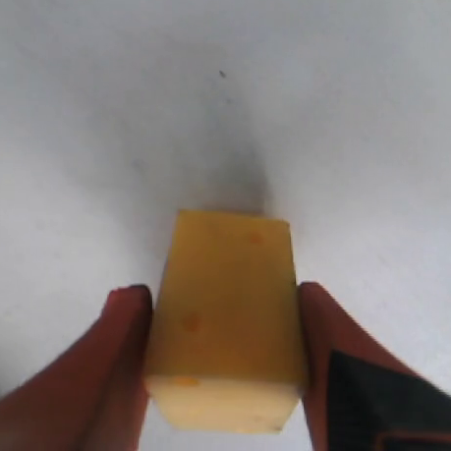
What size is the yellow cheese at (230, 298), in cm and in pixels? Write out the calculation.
Real size ≈ 5.6 cm
Endpoints: (222, 430), (236, 214)
Size in the image = sqrt((236 - 222)^2 + (430 - 214)^2) = 216 px
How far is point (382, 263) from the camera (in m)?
0.15
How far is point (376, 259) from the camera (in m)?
0.15
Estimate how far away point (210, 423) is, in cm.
12.4
